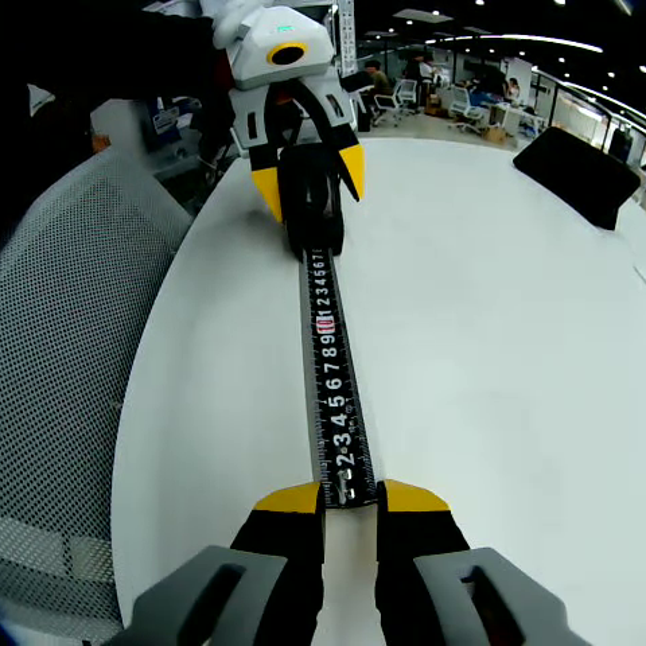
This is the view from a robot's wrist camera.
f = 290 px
**Before the grasp: does the tape measure located at (346, 477) fit within a 4 cm grip aperture? Answer yes or no.**
yes

